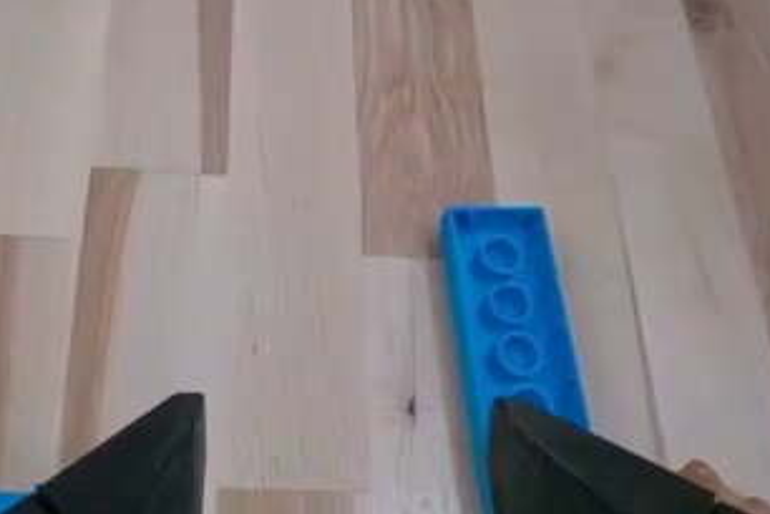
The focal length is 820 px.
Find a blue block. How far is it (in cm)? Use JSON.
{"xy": [509, 311], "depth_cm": 24.8}
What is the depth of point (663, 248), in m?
0.274
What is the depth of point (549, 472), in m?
0.086
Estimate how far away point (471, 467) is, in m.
0.236
